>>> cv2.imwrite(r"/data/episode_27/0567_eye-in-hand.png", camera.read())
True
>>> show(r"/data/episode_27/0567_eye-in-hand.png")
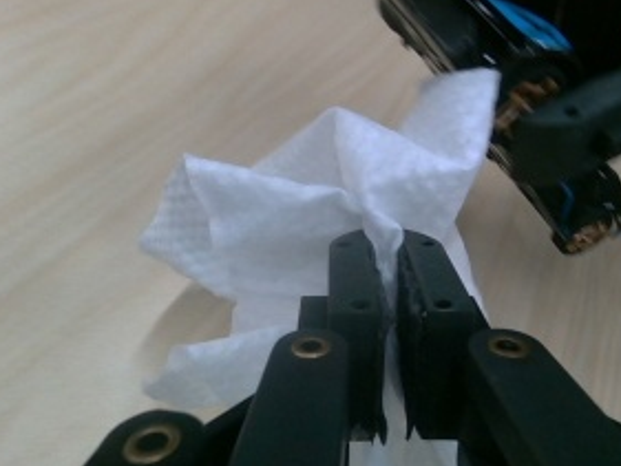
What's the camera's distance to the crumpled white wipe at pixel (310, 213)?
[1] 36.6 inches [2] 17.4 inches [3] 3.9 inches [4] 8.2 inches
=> 3
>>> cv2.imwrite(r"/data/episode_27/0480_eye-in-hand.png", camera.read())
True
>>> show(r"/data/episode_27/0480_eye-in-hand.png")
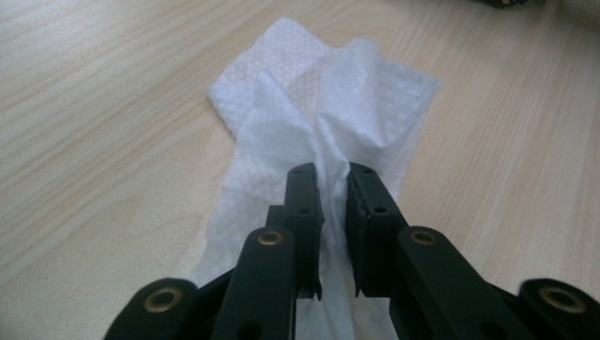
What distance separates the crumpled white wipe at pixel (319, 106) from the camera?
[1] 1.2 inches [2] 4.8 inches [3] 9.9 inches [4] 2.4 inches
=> 2
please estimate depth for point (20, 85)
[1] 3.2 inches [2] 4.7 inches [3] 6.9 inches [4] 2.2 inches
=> 2
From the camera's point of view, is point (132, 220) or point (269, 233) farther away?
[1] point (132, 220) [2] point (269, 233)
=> 1
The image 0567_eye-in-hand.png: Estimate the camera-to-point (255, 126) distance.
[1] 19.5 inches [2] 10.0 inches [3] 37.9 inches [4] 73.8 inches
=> 2
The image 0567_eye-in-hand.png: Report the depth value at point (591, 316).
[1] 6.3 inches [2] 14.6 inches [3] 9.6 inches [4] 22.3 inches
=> 3
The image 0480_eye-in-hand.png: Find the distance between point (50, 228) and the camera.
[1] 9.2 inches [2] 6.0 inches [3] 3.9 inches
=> 3
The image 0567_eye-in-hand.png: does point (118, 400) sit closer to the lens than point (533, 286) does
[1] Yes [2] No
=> 1
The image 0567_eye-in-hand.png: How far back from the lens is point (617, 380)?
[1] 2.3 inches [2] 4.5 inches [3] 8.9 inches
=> 3
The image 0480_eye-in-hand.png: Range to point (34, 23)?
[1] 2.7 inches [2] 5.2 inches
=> 2
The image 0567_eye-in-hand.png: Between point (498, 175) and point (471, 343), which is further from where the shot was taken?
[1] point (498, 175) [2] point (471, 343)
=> 1
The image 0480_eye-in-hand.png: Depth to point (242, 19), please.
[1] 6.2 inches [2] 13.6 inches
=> 1
